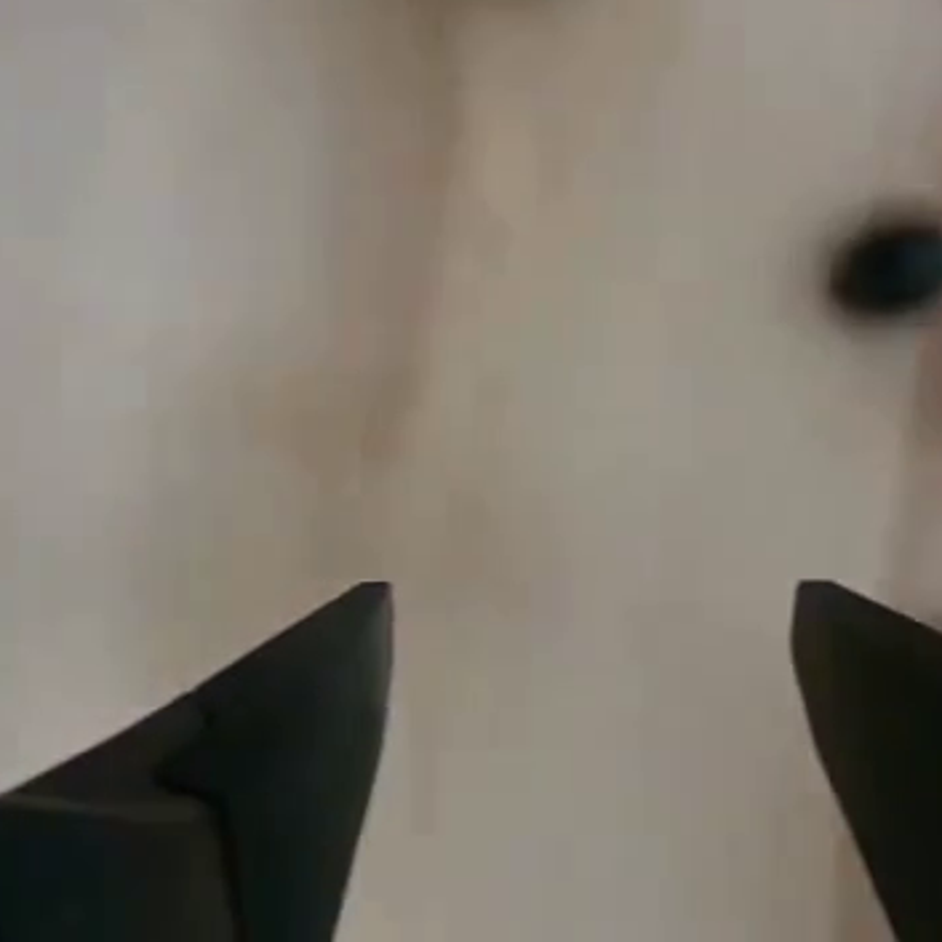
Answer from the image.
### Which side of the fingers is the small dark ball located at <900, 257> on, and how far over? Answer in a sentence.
Centering the tool tip on the small dark ball located at <900, 257> calls for a sideways translation of 2.4 inches right.

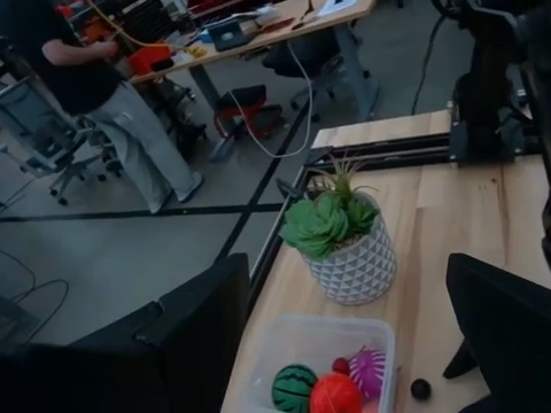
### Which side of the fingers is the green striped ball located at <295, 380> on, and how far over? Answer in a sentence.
Centering the tool tip on the green striped ball located at <295, 380> calls for a sideways translation of 1.5 inches left.

